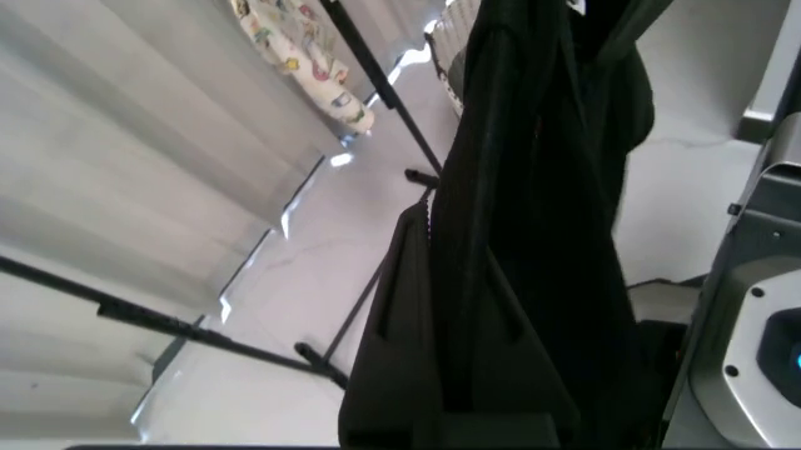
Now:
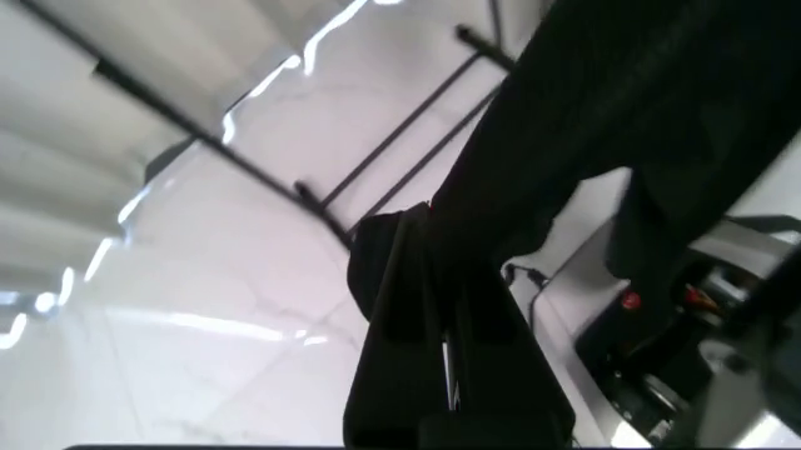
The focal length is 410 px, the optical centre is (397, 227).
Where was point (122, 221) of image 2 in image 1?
[134, 422]
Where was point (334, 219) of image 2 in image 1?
[337, 370]
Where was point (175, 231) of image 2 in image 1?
[188, 423]
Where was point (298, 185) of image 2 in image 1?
[298, 347]
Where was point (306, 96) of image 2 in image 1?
[290, 261]
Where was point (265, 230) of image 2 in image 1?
[275, 399]
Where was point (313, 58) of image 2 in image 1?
[290, 226]
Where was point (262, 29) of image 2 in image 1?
[241, 214]
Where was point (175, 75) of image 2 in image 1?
[170, 273]
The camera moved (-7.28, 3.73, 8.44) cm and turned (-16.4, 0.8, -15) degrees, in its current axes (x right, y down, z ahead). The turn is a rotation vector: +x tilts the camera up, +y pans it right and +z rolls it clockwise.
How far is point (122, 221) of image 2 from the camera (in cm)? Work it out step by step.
In image 1: (134, 422)
Lens distortion: small
Without the rotation = (134, 422) rotated by (16.4, -0.8, 15) degrees = (119, 226)
Shift in y = 226 − 221 = 5 px, too small to triangulate
Depth by eye ≈ 151.8 cm
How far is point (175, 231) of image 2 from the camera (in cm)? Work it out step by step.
In image 1: (188, 423)
Lens distortion: small
Without the rotation = (188, 423) rotated by (16.4, -0.8, 15) degrees = (169, 239)
Shift in y = 239 − 231 = 8 px, too small to triangulate
Depth by eye ≈ 143.5 cm
